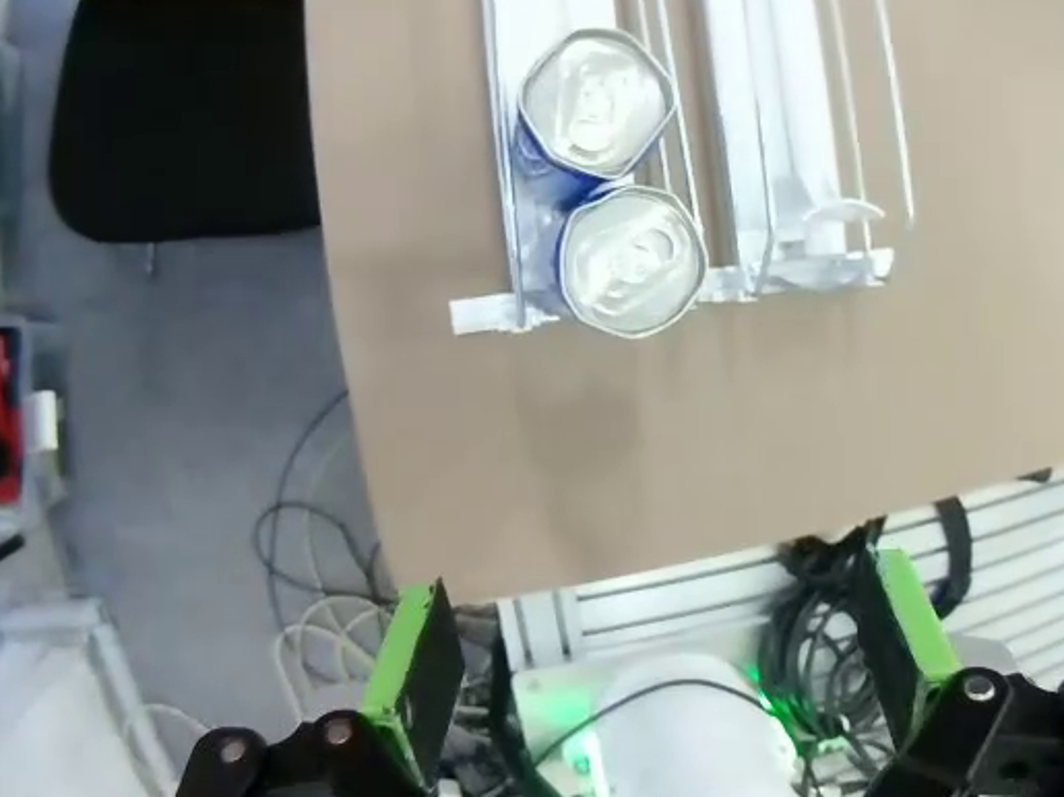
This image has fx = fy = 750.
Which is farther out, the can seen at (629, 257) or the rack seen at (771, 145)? The rack.
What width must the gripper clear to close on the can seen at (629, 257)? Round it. Approximately 5 centimeters.
